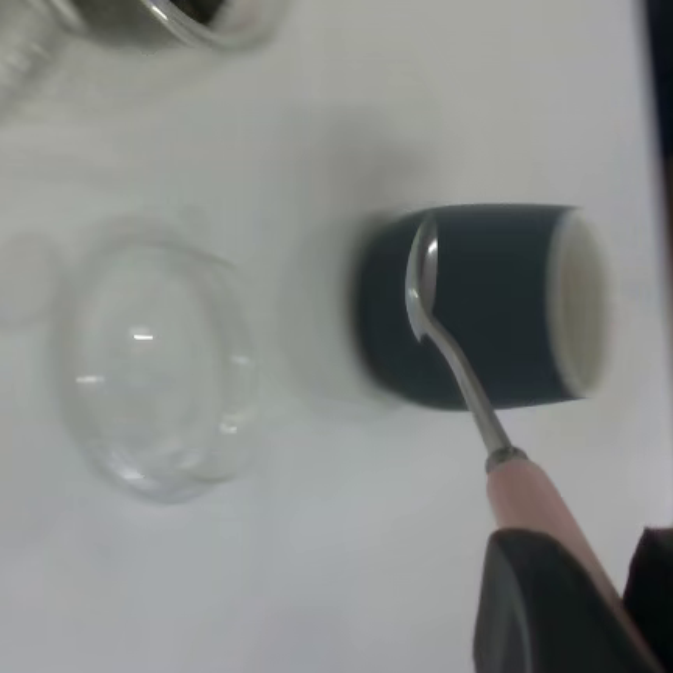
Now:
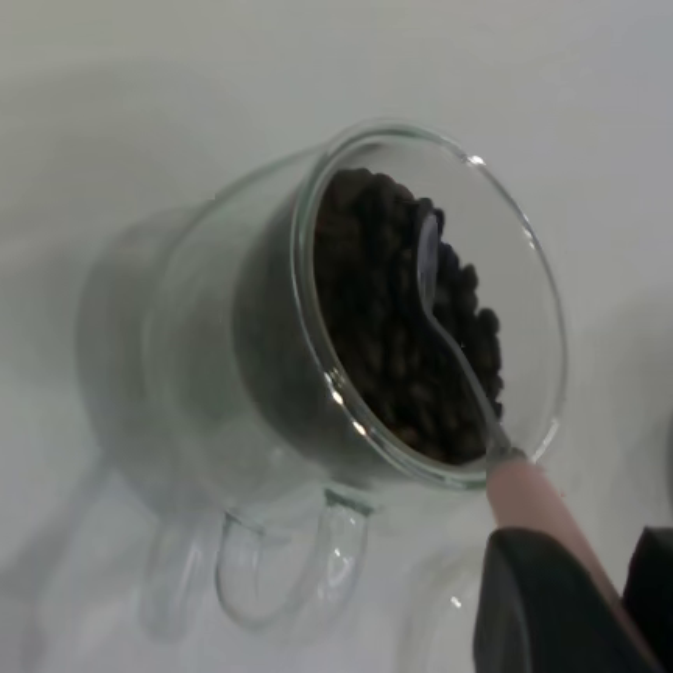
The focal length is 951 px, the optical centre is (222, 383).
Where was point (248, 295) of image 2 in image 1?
out of view
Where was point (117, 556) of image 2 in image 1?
out of view
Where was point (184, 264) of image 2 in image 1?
out of view
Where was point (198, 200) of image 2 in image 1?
out of view
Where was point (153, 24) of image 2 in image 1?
out of view
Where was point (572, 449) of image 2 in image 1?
[280, 199]
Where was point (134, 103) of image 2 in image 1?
out of view
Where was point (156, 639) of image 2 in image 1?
out of view
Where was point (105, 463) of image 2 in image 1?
out of view
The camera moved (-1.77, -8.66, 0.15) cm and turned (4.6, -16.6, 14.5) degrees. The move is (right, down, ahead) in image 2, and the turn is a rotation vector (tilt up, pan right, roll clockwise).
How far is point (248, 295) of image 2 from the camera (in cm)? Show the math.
Match in image 1: out of view, so can't triangulate
Depth by eye ≈ 22.7 cm
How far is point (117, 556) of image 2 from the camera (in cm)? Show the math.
Match in image 1: out of view, so can't triangulate
Depth by eye ≈ 25.0 cm
